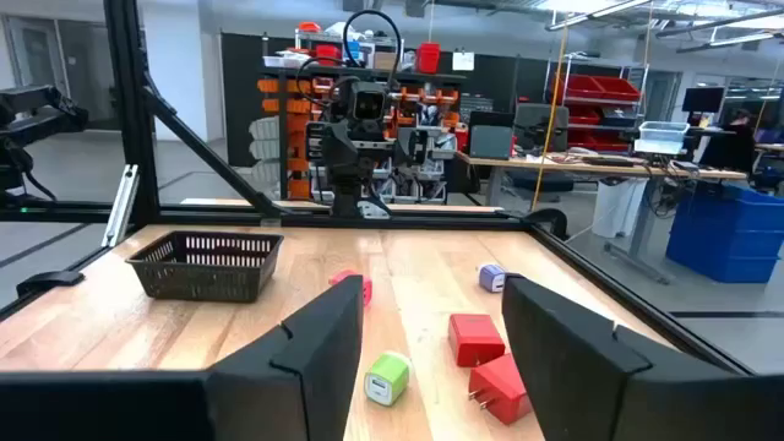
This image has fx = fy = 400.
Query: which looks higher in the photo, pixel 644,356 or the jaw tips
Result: the jaw tips
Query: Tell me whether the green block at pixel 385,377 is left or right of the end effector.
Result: left
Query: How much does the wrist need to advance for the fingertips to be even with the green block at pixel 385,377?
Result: 16.4 centimetres
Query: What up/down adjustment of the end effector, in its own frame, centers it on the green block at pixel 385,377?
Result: 17.8 centimetres down
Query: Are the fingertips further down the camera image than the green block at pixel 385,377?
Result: no
